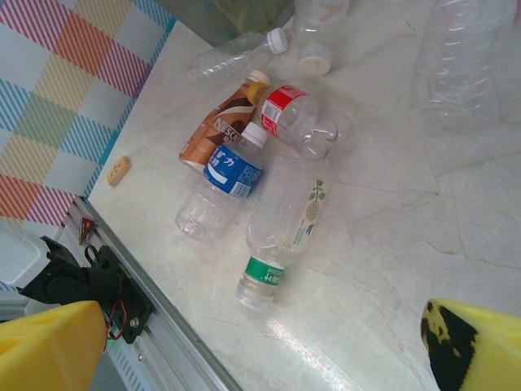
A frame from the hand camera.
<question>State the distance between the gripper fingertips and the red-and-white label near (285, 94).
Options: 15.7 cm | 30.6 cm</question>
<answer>30.6 cm</answer>
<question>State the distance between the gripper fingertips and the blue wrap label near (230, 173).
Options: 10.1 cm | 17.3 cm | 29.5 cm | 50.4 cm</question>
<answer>29.5 cm</answer>
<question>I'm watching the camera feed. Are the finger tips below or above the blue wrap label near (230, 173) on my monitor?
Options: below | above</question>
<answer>below</answer>
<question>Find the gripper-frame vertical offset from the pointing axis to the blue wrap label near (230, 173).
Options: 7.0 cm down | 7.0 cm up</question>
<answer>7.0 cm down</answer>
